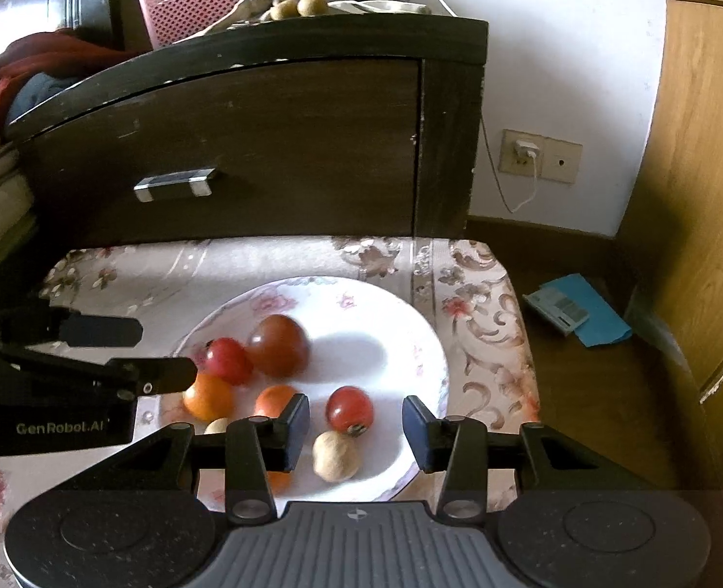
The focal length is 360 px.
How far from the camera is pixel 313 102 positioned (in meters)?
0.241

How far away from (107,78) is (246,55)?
146mm

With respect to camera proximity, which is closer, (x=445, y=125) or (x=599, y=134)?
(x=445, y=125)

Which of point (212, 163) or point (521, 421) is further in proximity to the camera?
point (212, 163)

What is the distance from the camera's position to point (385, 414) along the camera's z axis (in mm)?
197

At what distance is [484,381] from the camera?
0.218 metres

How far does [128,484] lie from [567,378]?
62.5 cm

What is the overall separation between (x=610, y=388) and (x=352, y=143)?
572 millimetres

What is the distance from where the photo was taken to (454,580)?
37 mm

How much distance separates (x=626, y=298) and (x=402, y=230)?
592 mm

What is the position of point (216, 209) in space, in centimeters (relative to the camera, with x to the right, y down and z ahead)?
(-13.6, -8.1, 31.3)

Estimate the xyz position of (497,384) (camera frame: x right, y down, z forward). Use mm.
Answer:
(88, 57, 215)

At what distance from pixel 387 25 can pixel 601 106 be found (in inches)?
21.45

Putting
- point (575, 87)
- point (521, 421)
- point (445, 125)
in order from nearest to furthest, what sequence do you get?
point (521, 421) < point (445, 125) < point (575, 87)

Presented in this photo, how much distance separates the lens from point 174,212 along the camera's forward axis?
0.318 meters

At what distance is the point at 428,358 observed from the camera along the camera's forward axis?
20.1 centimetres

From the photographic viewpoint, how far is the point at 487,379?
21.8 centimetres

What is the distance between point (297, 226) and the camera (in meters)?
0.317

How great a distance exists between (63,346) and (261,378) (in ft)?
0.764

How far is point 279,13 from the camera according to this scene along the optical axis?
0.227 m

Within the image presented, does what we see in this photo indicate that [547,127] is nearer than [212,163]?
No

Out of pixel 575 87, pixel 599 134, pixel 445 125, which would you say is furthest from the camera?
pixel 599 134

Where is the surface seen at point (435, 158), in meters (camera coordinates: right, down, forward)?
(0.057, -0.104, 0.258)
